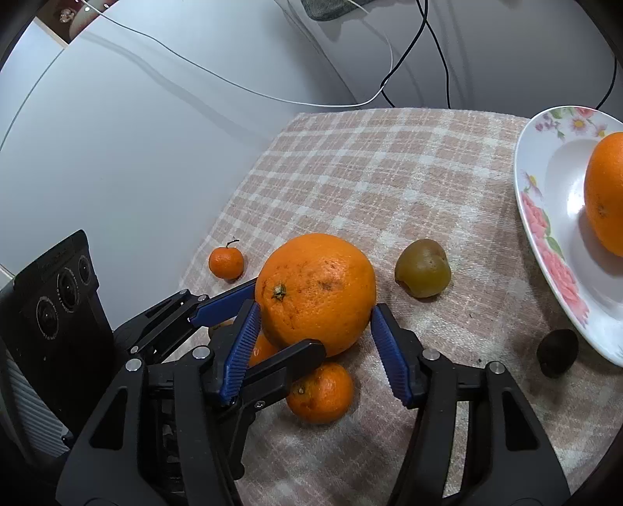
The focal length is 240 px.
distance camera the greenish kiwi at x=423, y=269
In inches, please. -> Looks like 4.5 in.
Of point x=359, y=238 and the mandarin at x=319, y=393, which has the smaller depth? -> The mandarin at x=319, y=393 is closest.
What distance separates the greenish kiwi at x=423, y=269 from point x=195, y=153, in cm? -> Estimated: 32.0 cm.
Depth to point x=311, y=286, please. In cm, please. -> The depth is 11.0 cm.
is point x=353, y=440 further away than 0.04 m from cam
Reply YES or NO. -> YES
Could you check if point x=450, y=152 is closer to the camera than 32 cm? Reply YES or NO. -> YES
